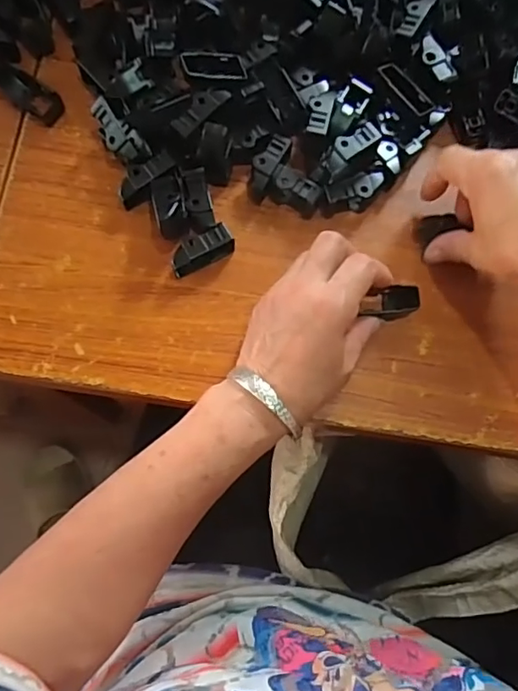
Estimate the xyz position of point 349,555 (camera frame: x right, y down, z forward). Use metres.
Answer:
(0.109, 0.254, 0.634)

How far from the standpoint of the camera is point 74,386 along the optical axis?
0.393 m

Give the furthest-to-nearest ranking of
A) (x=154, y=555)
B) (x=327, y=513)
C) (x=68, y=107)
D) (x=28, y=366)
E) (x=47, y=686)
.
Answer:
1. (x=327, y=513)
2. (x=68, y=107)
3. (x=28, y=366)
4. (x=154, y=555)
5. (x=47, y=686)

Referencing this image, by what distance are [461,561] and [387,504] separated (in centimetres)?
17.7

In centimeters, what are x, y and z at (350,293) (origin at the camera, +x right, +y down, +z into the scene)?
(5.9, -3.2, 34.7)

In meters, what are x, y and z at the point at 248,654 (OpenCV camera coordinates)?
(-0.007, 0.193, 0.323)

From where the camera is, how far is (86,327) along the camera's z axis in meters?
0.406

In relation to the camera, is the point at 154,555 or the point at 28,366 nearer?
the point at 154,555

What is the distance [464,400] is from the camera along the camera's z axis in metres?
0.398

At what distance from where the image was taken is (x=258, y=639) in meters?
0.324

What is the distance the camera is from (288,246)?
1.410 ft

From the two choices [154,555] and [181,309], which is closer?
[154,555]

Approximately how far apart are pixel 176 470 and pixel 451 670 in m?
0.211

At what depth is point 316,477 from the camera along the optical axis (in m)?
0.525

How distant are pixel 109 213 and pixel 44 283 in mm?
73

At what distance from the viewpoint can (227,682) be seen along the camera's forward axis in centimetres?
24.8

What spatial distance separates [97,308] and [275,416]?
16.4 centimetres

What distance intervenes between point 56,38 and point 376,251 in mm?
315

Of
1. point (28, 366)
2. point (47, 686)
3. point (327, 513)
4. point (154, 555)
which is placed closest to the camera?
point (47, 686)

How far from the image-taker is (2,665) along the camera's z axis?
26.5cm

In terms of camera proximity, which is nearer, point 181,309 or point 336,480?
point 181,309

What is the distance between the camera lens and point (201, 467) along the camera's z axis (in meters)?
0.326

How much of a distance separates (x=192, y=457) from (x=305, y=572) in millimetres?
198
